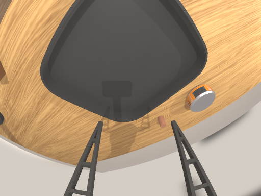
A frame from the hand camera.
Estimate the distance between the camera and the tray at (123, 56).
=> Around 0.201 metres
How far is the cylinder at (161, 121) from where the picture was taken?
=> Around 0.342 metres
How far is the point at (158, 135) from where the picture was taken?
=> Around 0.467 metres
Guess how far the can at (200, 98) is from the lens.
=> Around 0.269 metres
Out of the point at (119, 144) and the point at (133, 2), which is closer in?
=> The point at (133, 2)
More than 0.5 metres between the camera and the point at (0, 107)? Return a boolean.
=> False
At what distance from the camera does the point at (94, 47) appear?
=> Around 0.180 metres
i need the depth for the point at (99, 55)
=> Around 0.193 metres
